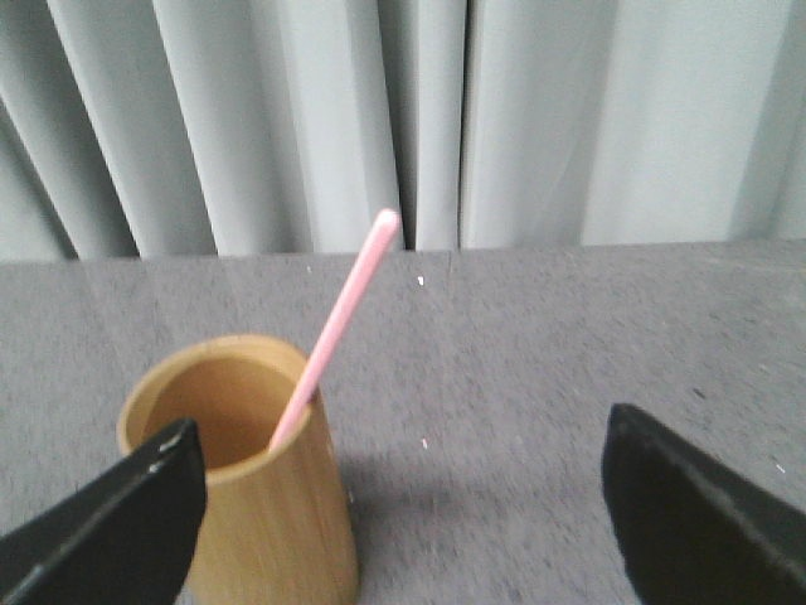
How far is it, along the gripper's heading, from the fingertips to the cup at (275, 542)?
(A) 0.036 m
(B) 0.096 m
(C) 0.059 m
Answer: B
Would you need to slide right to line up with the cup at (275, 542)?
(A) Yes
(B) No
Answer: B
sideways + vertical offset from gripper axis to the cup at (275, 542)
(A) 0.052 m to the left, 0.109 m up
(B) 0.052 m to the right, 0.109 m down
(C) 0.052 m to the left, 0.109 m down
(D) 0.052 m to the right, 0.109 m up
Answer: C
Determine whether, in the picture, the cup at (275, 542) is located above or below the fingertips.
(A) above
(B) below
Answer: B
